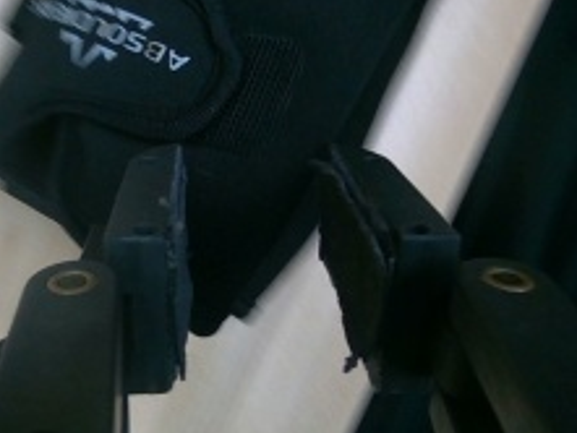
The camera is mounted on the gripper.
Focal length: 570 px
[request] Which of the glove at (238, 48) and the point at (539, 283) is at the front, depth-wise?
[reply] The point at (539, 283).
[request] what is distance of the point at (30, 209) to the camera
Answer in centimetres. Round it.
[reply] About 15 centimetres.
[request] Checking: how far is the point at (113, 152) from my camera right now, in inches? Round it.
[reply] About 4 inches.
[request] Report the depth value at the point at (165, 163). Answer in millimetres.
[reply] About 96 millimetres.
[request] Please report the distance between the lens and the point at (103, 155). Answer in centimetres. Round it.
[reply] About 11 centimetres.
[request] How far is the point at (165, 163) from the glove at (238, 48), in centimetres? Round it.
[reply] About 3 centimetres.
